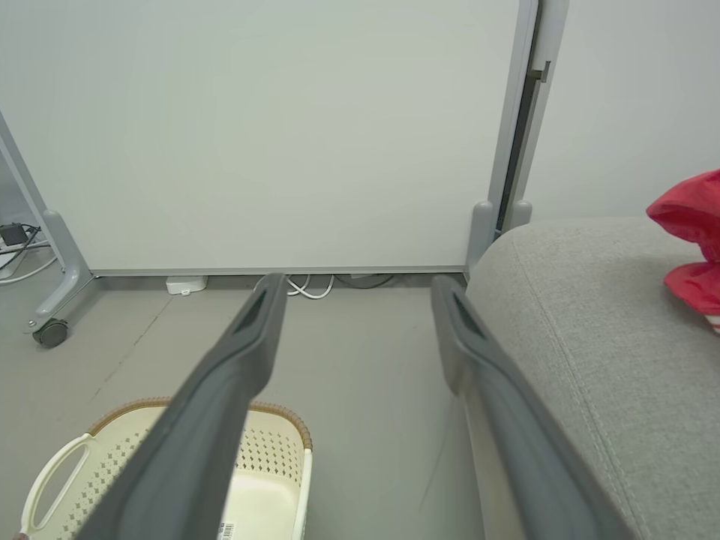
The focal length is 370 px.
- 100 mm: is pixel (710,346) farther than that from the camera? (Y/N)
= Y
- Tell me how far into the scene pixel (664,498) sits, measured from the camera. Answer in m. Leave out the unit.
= 0.201
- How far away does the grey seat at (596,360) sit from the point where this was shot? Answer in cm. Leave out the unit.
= 28.3
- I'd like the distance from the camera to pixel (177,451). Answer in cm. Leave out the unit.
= 6.0
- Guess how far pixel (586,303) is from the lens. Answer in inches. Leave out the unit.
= 13.0
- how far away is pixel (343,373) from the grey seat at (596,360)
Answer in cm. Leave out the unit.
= 50.4
